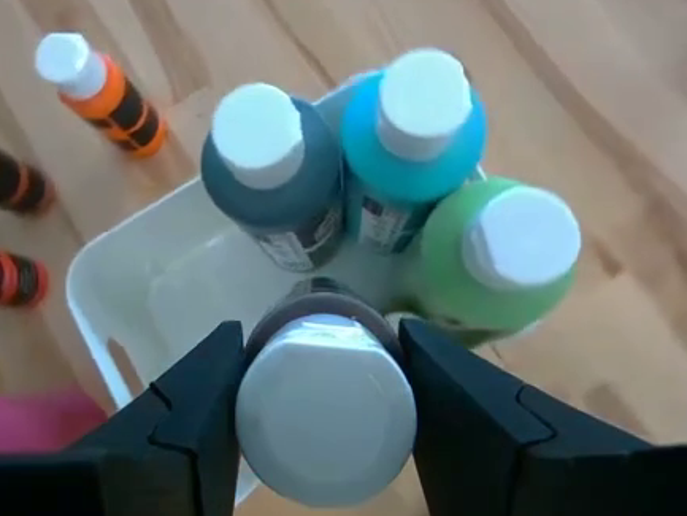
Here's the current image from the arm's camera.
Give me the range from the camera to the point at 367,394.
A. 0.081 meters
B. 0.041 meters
A

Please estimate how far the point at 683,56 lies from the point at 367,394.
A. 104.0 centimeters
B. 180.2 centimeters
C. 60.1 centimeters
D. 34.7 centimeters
D

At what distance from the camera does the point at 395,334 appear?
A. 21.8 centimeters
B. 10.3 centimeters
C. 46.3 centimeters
B

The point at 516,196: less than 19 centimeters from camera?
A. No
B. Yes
B

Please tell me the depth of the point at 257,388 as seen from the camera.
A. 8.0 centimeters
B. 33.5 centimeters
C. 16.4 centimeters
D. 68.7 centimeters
A

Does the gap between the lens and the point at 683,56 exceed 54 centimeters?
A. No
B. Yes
A

